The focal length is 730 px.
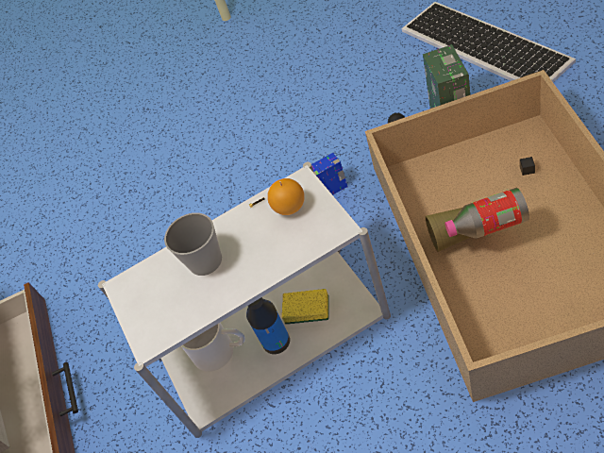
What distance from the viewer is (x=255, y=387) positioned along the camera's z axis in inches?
54.34

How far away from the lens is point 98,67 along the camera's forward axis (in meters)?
2.166

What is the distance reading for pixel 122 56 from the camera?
2.173 meters

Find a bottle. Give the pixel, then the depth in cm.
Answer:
(490, 214), 136.2 cm

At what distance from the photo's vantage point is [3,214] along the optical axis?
6.120ft

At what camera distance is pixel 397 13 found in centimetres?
198.7

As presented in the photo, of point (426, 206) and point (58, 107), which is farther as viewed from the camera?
point (58, 107)

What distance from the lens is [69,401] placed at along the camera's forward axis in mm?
1473

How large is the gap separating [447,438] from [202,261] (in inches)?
20.16

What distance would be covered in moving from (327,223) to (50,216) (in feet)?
2.901

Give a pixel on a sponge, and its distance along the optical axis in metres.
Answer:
(305,306), 1.433 metres

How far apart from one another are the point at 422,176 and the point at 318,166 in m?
0.231

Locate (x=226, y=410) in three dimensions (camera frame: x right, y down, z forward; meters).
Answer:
(-0.141, 0.342, 1.366)

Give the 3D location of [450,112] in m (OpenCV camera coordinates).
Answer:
(0.319, -0.244, 1.572)

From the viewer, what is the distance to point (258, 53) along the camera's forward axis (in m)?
2.026

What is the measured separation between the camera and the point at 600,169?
1402 millimetres

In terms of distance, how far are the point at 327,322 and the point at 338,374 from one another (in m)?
0.110

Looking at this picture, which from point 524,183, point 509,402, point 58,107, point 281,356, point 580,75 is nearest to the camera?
point 509,402

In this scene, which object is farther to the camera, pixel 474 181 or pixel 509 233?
pixel 474 181

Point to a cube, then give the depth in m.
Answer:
(527,166), 1.526 m
